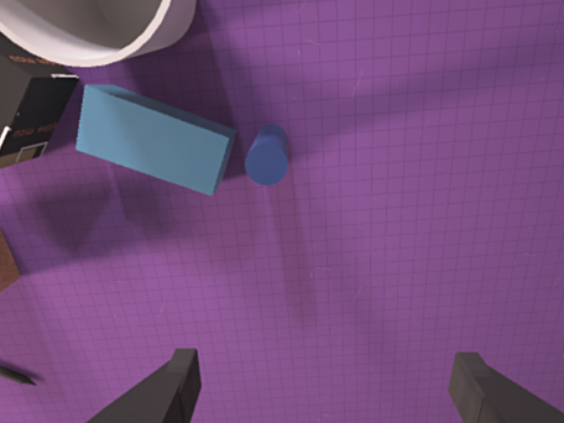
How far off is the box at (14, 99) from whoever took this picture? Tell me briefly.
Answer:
Roughly 20.4 cm from the viewpoint.
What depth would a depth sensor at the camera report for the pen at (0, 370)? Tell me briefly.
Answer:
32.7 cm or so.
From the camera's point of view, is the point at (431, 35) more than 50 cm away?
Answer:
no
